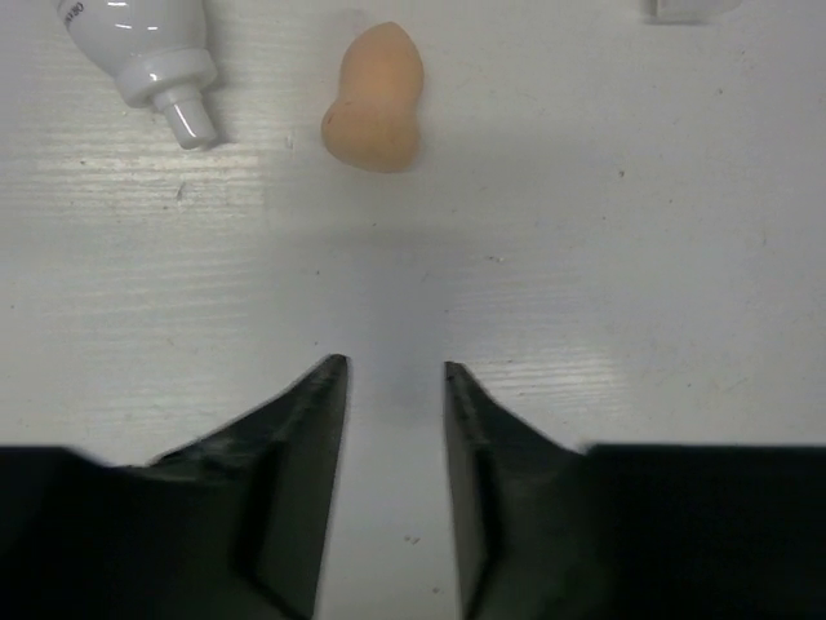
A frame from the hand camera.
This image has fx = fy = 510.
Question: Does the width of the peach sponge exceed 69 mm?
(A) No
(B) Yes
Answer: A

Question: How long is the peach sponge from one end to the other?
(A) 54 mm
(B) 116 mm
(C) 25 mm
Answer: A

